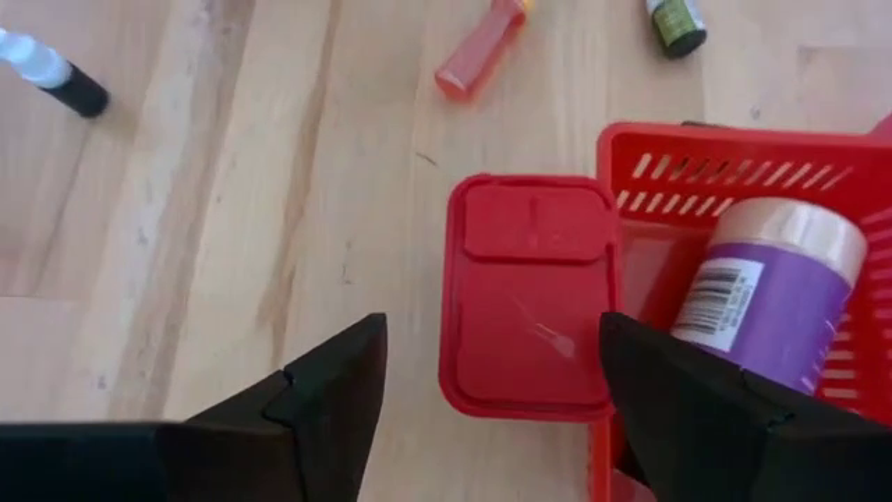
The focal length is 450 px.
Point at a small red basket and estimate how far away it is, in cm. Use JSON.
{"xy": [683, 169], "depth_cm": 16.5}
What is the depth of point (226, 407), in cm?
6.2
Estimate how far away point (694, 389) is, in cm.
7.1
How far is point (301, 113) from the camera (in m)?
0.226
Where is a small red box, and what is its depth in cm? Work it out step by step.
Location: (531, 274)
Edges: (524, 417), (538, 176)
Apparent span = sqrt((538 - 524)^2 + (417 - 176)^2) = 241 px
Physical span: about 6.3 cm
Distance = focal length * physical span / apparent span = 450 * 6.3 / 241 = 11.8 cm
